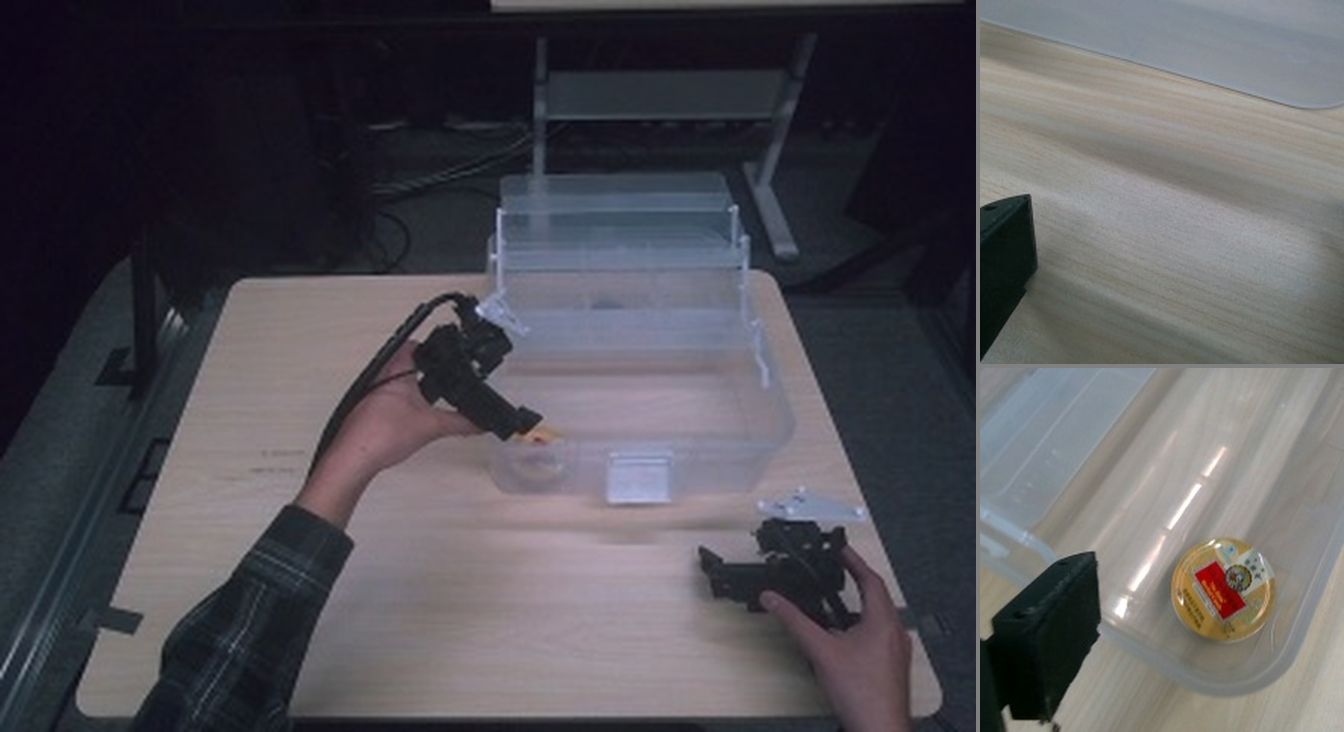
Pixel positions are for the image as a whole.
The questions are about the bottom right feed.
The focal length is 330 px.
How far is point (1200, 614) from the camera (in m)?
0.21
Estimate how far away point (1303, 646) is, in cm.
22.9
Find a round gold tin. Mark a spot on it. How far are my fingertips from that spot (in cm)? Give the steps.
Where the fingertips would meet: pixel (1226, 568), depth ≈ 11.2 cm
Round gold tin: pixel (1225, 589), depth ≈ 21.7 cm
Ahead = object depth - fingertip depth = 21.7 - 11.2 = 10.5 cm
Right of the fingertips ≈ 0.9 cm
Down from the fingertips ≈ 2.0 cm
Total distance = sqrt(ahead^2 + right^2 + down^2) = sqrt(10.5^2 + 0.9^2 + 2.0^2) = 10.7 cm
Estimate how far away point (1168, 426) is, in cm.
30.0
